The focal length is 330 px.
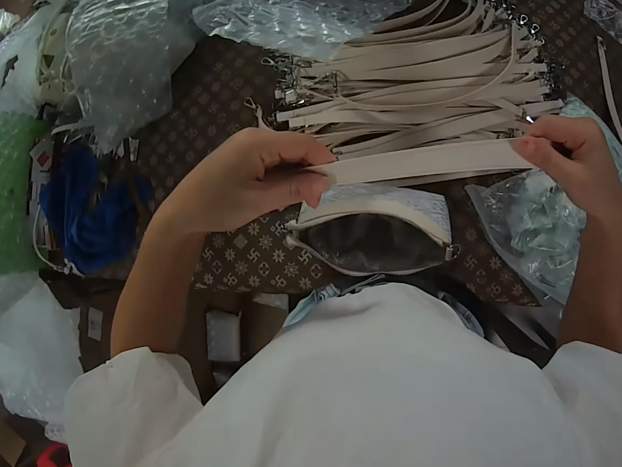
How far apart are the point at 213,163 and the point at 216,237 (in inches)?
15.91

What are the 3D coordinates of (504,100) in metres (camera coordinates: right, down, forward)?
(0.320, -0.236, 0.463)

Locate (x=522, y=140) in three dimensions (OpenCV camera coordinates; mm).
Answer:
(151, -72, 200)

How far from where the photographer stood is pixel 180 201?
0.733 feet

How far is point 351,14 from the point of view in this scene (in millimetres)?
469

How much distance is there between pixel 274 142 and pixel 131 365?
0.729ft

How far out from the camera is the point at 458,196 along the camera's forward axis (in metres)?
0.52

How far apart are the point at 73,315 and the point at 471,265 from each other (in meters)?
0.98

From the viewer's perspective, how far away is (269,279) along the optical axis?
0.58 meters

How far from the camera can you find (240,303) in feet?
4.47

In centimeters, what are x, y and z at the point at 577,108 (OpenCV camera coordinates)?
(46.1, -23.9, 41.9)

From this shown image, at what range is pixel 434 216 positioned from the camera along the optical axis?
1.364ft

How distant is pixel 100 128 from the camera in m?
0.53

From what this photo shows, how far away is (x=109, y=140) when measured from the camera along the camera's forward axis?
21.98 inches

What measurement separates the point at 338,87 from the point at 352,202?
22.5 cm

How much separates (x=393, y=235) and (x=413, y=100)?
0.23 metres

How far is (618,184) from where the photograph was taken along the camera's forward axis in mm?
180
